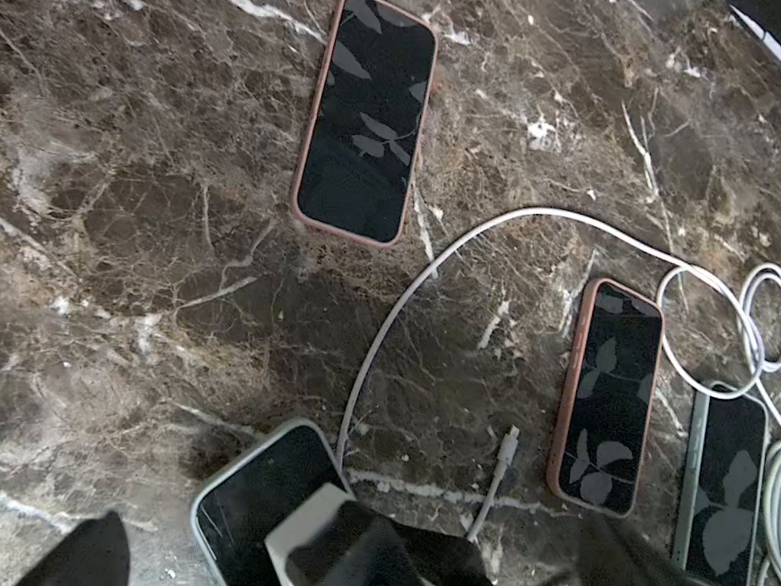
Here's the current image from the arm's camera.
The up/down offset of the pink-cased phone @ x=388, y=3 from the tool axis, in the gripper's frame, is 2 inches up.
The lateral move that lines the hand up with the pink-cased phone @ x=388, y=3 is 1 inch to the right.
Looking down the gripper's axis, the fingertips are behind the pink-cased phone @ x=388, y=3 by 13 inches.
